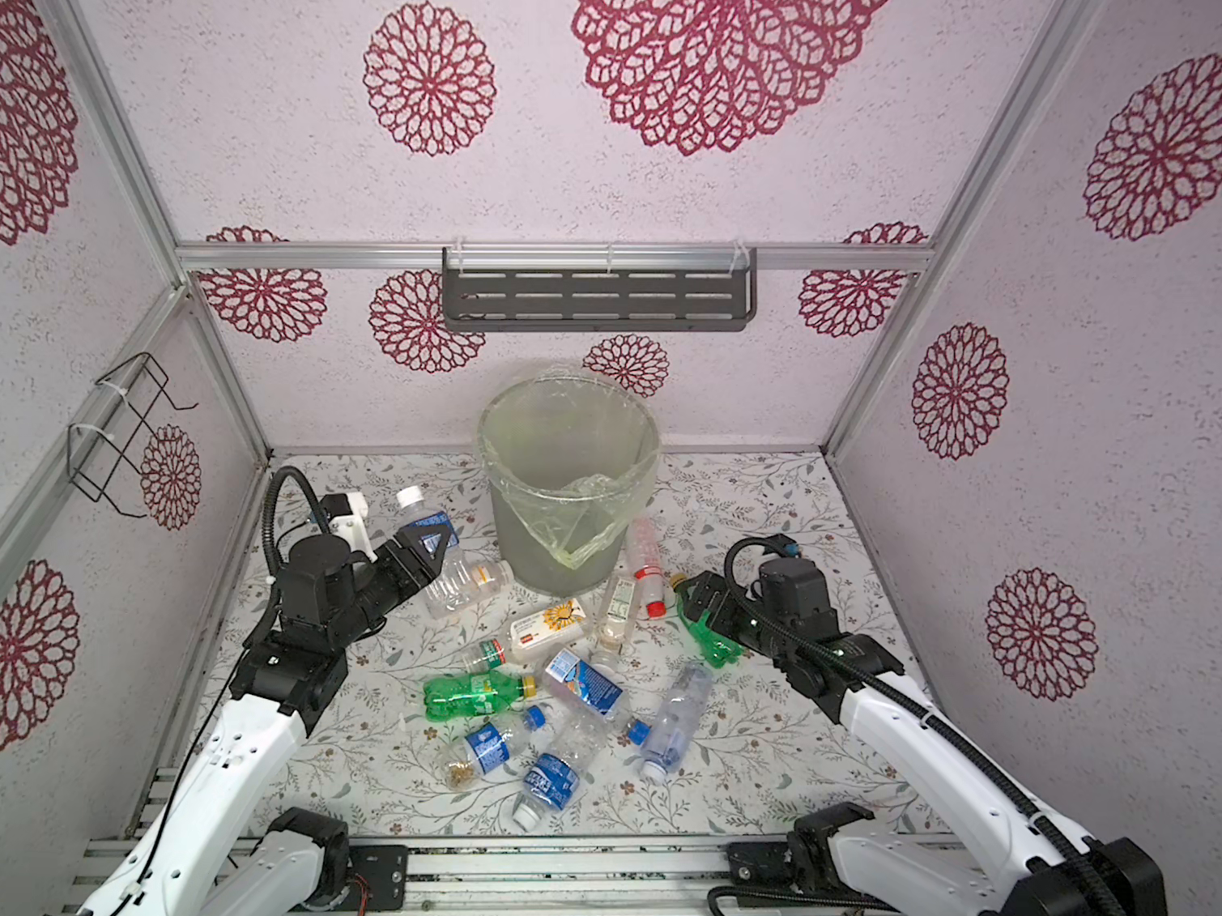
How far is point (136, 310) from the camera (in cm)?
87.9
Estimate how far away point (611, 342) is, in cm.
110.4
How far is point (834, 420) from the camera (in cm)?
123.0
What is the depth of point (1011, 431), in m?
0.84
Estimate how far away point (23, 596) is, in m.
0.68
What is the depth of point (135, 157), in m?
0.83
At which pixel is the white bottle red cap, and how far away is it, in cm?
(643, 545), 102.0 cm
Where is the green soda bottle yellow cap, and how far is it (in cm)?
(487, 692), 85.6 cm
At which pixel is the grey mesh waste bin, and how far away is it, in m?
(569, 474), 0.809 m
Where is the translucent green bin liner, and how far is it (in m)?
(555, 444), 0.972 m
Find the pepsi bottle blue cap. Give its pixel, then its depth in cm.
(485, 748), 80.5 cm
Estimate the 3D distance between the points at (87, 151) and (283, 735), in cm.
79.6
